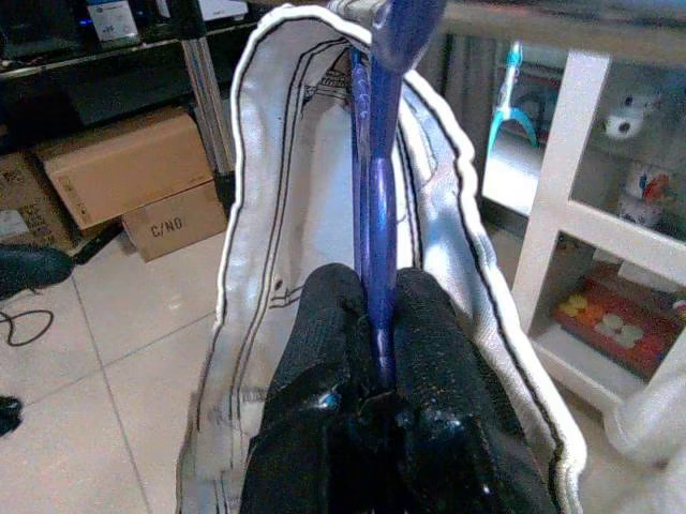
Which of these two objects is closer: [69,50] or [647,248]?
[647,248]

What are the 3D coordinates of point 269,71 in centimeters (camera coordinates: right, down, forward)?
(-2.5, -6.1, 14.4)

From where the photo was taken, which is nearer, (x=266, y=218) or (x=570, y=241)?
(x=266, y=218)

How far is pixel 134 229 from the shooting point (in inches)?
52.49

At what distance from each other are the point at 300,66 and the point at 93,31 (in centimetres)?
132.6

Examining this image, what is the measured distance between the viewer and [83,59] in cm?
108.1

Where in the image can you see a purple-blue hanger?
(377, 215)

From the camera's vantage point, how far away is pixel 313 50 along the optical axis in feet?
0.464

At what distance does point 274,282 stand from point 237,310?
0.020 metres

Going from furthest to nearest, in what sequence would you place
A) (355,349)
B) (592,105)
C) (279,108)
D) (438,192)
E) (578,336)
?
(578,336)
(592,105)
(279,108)
(438,192)
(355,349)

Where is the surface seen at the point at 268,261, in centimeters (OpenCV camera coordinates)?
(-3.2, 0.4, 18.0)

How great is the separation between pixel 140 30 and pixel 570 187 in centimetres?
119.8

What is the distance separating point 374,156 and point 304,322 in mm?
30

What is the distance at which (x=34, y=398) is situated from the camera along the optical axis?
103.8 cm

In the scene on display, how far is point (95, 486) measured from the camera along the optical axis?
85.7cm

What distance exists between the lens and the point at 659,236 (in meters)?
0.621

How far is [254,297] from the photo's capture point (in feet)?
0.602

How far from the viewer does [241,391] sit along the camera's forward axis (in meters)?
0.193
